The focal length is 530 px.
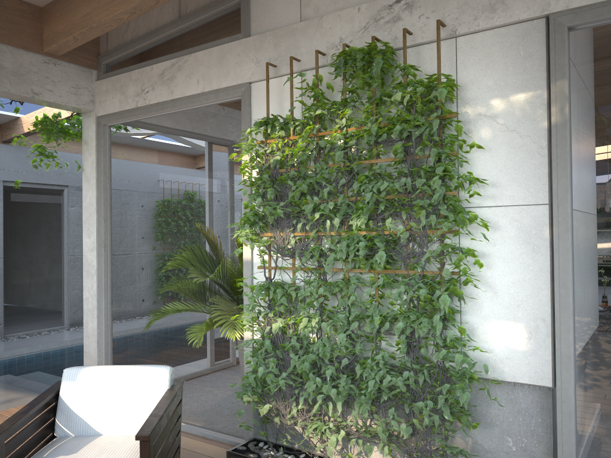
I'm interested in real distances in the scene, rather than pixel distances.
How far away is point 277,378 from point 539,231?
5.89 ft

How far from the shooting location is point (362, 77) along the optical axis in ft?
10.2

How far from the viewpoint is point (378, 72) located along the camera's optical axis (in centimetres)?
297

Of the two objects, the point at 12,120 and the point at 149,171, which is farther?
the point at 12,120

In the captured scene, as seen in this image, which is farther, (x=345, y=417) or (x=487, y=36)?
(x=345, y=417)

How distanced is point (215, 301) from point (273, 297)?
71 centimetres

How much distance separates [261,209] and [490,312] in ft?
5.19

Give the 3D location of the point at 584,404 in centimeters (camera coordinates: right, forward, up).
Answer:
(139, 264, -88)

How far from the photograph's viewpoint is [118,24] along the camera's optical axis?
4047 mm

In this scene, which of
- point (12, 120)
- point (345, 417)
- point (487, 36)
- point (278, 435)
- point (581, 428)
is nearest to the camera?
point (581, 428)

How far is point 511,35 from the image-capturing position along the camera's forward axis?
283cm

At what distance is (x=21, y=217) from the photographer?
8.61 m

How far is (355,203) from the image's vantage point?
3203 mm

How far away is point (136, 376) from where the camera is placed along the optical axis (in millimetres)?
3160

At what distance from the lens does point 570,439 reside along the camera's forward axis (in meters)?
2.64

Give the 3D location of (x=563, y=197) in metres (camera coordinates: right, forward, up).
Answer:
(1.30, 2.66, 0.16)

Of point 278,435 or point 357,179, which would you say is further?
point 278,435

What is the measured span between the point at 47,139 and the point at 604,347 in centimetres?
460

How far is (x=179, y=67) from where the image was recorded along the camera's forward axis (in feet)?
13.8

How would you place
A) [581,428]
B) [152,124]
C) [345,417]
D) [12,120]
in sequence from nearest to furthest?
[581,428] < [345,417] < [152,124] < [12,120]

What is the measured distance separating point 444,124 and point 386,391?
1549 millimetres

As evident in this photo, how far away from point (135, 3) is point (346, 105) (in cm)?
178

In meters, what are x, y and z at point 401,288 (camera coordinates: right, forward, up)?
(0.54, 2.94, -0.33)
